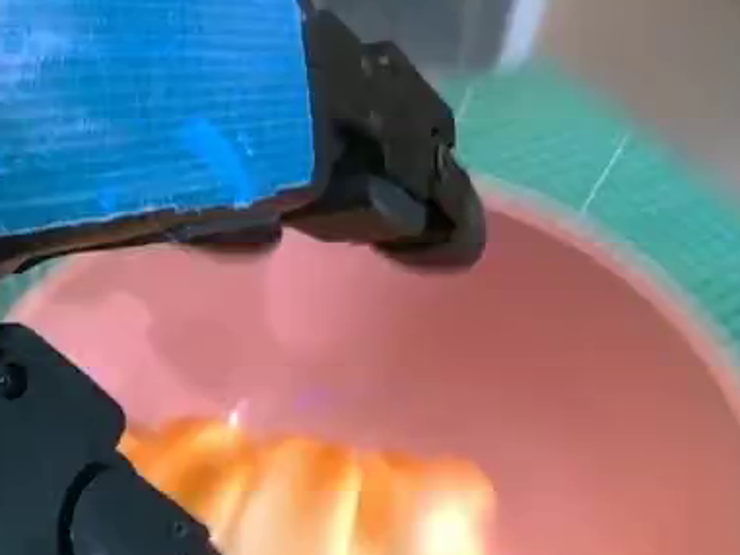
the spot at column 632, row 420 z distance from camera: 229 millimeters
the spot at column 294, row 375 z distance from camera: 274 millimeters
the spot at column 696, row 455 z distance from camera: 207 millimeters
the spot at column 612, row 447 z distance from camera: 234 millimeters
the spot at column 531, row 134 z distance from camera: 437 millimeters
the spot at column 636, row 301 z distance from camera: 221 millimeters
